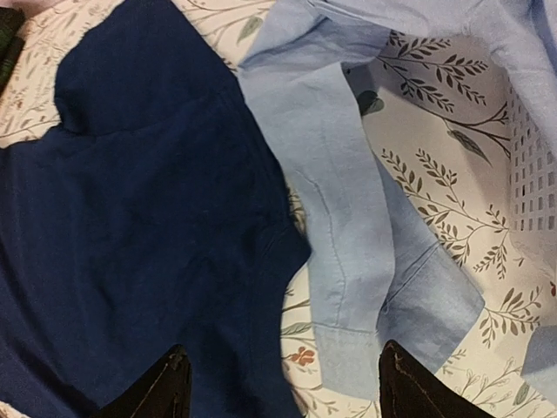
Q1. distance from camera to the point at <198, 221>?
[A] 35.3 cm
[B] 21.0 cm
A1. [B] 21.0 cm

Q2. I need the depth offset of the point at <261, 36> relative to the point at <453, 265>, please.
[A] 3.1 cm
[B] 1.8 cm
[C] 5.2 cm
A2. [A] 3.1 cm

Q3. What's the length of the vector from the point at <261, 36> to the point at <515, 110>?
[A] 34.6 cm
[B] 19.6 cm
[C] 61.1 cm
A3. [B] 19.6 cm

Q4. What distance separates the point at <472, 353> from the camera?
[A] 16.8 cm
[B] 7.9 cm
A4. [A] 16.8 cm

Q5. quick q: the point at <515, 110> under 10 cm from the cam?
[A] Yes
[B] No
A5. [B] No

